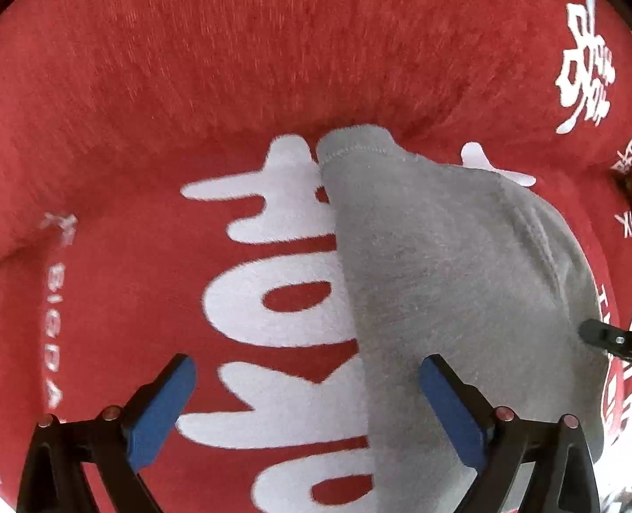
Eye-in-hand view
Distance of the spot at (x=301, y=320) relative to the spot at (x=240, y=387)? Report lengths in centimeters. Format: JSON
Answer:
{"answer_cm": 6.0}
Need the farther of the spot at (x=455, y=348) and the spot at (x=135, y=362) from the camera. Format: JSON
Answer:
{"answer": "spot at (x=135, y=362)"}
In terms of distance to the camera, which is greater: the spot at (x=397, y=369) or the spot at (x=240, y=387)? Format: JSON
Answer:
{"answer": "spot at (x=240, y=387)"}
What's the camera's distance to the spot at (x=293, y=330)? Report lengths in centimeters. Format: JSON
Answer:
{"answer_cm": 16.6}
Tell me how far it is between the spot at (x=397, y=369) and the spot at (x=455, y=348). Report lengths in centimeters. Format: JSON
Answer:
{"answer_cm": 3.3}
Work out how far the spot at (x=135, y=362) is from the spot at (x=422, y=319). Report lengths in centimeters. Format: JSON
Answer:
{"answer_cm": 19.8}
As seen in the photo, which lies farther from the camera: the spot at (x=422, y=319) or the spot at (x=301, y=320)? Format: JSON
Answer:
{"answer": "spot at (x=301, y=320)"}
